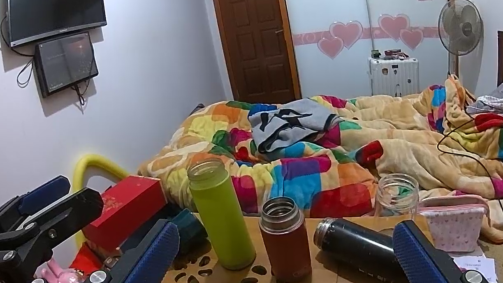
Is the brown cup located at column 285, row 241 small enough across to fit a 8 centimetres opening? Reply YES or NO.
YES.
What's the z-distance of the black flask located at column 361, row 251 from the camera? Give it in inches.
12.5 inches.
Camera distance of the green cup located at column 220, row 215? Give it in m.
0.342 metres.
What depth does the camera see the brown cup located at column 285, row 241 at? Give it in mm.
309 millimetres.
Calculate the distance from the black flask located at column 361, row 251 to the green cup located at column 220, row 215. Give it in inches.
7.9 inches.
